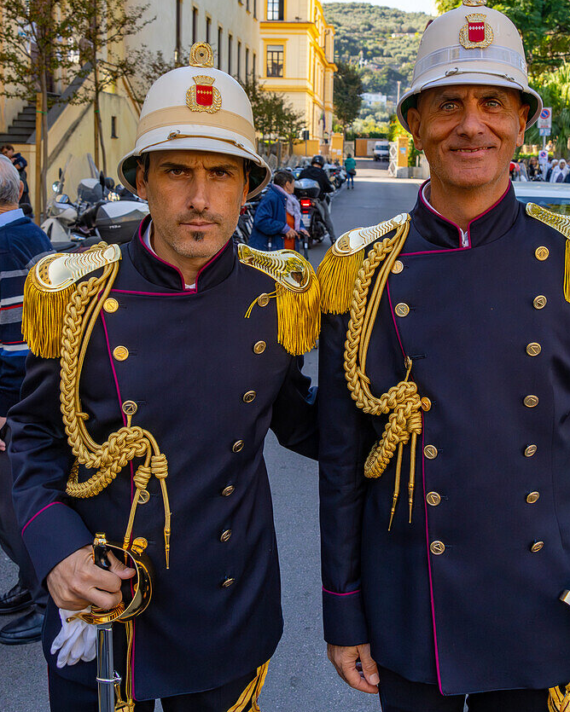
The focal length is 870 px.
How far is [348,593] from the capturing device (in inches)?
80.9

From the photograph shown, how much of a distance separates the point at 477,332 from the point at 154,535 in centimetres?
86

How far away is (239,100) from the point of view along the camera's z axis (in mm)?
2090

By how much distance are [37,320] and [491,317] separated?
40.9 inches

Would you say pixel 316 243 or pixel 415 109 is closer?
pixel 415 109

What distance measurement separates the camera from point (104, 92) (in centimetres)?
2325

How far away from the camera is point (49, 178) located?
1971 centimetres

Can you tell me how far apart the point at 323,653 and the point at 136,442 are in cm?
228

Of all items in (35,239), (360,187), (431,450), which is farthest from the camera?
(360,187)

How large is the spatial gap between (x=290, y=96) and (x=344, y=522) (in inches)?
2537

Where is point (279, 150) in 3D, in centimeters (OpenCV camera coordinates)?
(-26, -994, 4213)

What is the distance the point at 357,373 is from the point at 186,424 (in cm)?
41

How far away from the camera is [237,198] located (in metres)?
2.08

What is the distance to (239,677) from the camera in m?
2.05

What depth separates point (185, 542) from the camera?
1.99m

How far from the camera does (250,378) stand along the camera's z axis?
2053 millimetres

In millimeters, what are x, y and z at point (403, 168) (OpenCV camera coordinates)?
(8186, -12987, 60049)

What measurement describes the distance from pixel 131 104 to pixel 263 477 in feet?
84.9

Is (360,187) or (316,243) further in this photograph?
(360,187)

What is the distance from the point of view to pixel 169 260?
6.72 ft

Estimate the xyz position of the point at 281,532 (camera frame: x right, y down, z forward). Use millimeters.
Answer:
(-22, 1040, 5090)

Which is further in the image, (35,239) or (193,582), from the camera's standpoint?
(35,239)

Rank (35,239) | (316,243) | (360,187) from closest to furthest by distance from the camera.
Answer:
1. (35,239)
2. (316,243)
3. (360,187)
